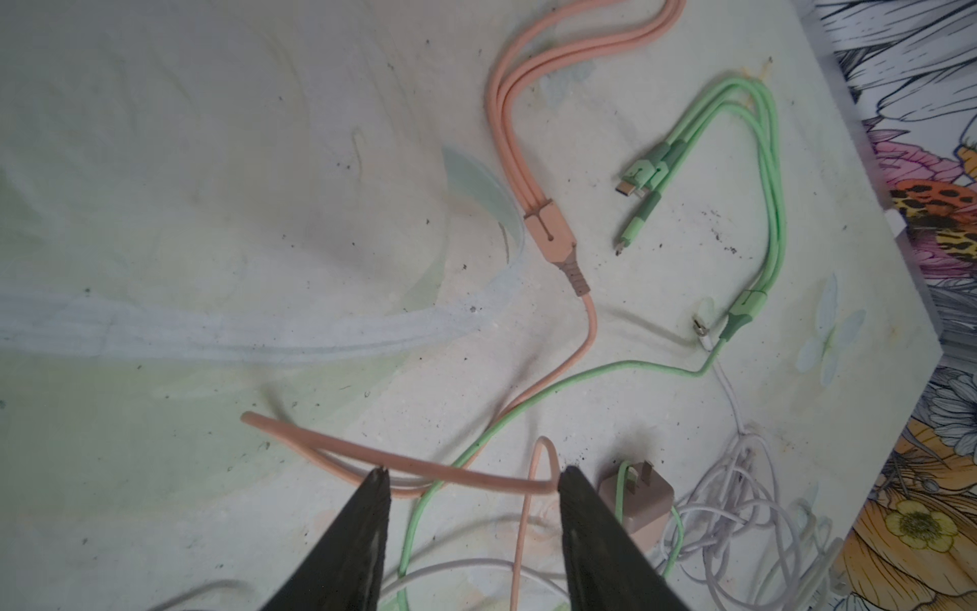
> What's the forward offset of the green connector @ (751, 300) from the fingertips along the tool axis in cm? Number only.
14.5
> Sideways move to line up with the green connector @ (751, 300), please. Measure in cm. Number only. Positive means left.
-19.1
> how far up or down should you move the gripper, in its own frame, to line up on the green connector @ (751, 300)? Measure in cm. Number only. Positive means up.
-2.1
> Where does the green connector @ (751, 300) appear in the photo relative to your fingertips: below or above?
above
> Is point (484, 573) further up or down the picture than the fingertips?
down
